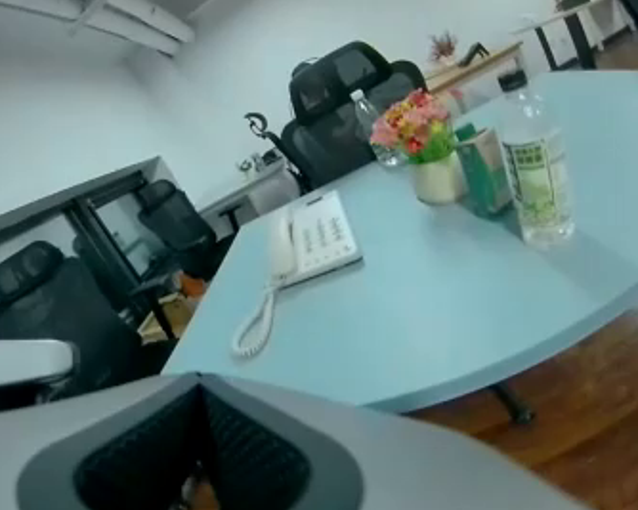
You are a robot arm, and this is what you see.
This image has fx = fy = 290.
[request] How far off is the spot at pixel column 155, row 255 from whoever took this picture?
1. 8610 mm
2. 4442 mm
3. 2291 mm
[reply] 3.
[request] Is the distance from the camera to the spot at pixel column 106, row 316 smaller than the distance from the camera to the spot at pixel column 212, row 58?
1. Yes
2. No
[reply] 1.
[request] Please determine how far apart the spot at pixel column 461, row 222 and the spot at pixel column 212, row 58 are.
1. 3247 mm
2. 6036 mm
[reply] 1.
